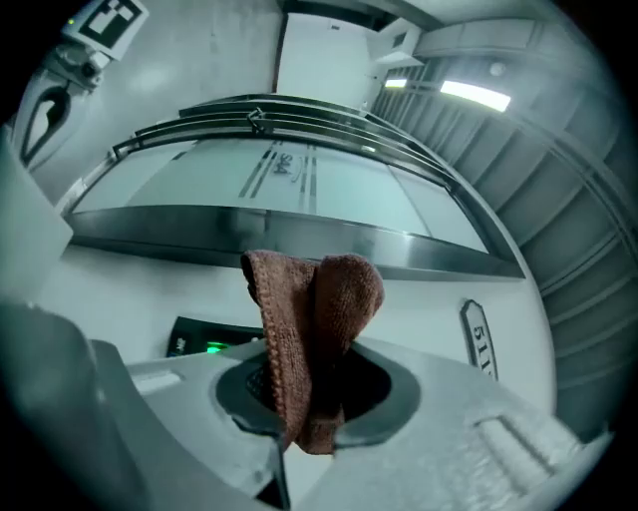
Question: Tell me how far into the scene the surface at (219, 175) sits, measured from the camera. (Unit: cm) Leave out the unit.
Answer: 42.8

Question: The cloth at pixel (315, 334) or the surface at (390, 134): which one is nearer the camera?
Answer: cloth at pixel (315, 334)

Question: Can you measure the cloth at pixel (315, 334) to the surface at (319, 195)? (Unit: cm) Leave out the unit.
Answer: 43.2

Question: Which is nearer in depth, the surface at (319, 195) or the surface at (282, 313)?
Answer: surface at (282, 313)

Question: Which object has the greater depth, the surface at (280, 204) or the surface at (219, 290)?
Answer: surface at (280, 204)

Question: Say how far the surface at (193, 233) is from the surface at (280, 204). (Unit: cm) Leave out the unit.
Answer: 24.6

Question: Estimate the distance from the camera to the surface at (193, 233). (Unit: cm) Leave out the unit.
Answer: 17.3

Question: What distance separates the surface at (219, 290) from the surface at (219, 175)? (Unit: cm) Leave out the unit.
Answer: 45.8

